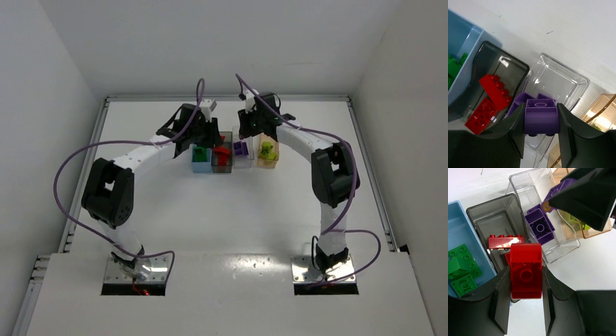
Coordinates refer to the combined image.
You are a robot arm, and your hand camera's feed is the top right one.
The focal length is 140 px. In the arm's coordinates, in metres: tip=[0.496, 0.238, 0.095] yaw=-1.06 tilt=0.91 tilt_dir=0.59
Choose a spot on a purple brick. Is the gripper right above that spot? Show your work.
Purple brick: pixel (541, 113)
Spot straight below the gripper: (541, 105)
Gap right in the image ≈ 0.002 m
Gap up in the image ≈ -0.006 m
Image right, in the arm's axes = (cos(yaw), sin(yaw)) = (cos(-1.06), sin(-1.06)) = (0.489, -0.872)
Image up, in the arm's axes = (-sin(yaw), cos(yaw)) = (0.872, 0.489)
Move = gap right · image right + gap up · image up = 0.002 · (0.489, -0.872) + (-0.006) · (0.872, 0.489) = (-0.004, -0.005) m
Target = tip + move = (0.496, 0.238) + (-0.004, -0.005) = (0.492, 0.233) m
Length of the move = √((-0.004)² + (-0.005)²) = 0.006 m
Lined up (within 0.02 m)? 0.006 < 0.02, so yes
